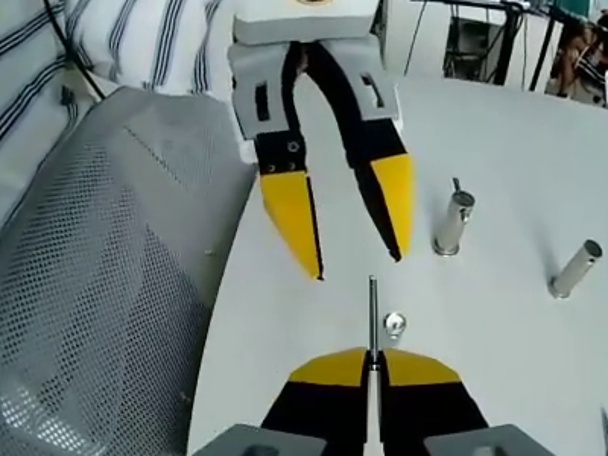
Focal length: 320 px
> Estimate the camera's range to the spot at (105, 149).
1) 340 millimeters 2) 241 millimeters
2) 241 millimeters
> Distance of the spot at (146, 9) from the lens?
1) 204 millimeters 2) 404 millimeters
1) 204 millimeters
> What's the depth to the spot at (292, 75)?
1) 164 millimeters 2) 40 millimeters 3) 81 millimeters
1) 164 millimeters
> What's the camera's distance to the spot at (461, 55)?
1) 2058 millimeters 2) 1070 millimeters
1) 2058 millimeters
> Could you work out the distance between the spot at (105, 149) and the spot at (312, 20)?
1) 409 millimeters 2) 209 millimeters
2) 209 millimeters
